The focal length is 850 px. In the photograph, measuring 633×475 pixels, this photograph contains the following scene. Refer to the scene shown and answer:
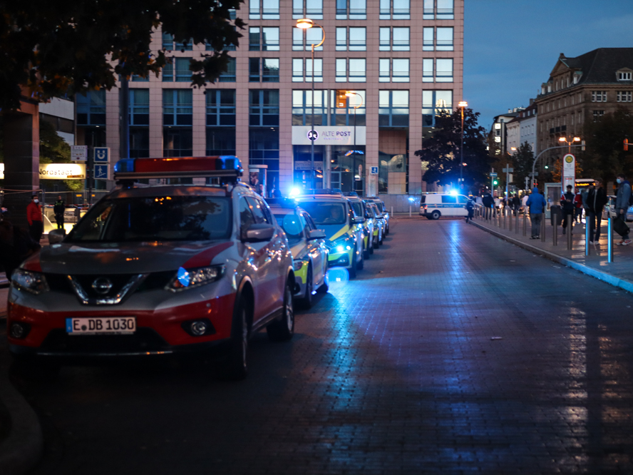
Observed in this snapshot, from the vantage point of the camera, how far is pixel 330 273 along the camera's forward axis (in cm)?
1806

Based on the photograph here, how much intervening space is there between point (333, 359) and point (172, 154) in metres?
64.2

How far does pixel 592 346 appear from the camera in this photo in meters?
8.87

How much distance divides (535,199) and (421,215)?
35.6m

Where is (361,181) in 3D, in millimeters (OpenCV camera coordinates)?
(3864, -4776, 72380)

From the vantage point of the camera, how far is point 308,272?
12.0 metres

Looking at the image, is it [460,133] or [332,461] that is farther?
[460,133]

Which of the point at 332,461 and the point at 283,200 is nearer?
the point at 332,461

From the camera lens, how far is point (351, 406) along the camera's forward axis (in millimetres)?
6250

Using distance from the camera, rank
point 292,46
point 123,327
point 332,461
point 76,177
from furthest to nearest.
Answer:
point 292,46
point 76,177
point 123,327
point 332,461

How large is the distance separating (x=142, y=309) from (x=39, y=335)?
2.80ft

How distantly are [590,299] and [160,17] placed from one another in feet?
26.3

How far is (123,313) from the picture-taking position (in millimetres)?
6416

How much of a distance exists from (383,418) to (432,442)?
2.19ft

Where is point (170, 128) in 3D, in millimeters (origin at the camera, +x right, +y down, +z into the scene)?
(-12147, -9014, 70297)

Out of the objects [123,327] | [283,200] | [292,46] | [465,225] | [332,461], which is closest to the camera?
[332,461]

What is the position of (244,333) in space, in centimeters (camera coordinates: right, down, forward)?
(-61, 81, 712)

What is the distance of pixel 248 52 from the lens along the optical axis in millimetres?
69556

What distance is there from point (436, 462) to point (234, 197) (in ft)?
12.8

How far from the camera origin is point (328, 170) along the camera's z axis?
6338cm

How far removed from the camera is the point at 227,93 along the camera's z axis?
2753 inches

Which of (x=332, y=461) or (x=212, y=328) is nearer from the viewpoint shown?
(x=332, y=461)

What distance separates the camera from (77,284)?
651 cm
